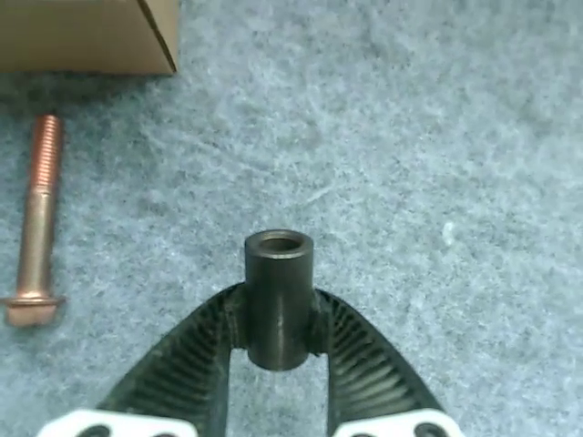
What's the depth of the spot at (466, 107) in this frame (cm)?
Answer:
17.0 centimeters
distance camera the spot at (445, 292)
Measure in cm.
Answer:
16.3 centimeters
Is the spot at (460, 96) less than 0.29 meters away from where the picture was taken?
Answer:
yes
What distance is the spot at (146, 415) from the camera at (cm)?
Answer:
7.6 centimeters
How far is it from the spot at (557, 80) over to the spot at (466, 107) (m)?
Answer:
0.043 meters
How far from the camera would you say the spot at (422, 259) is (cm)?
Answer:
16.3 centimeters
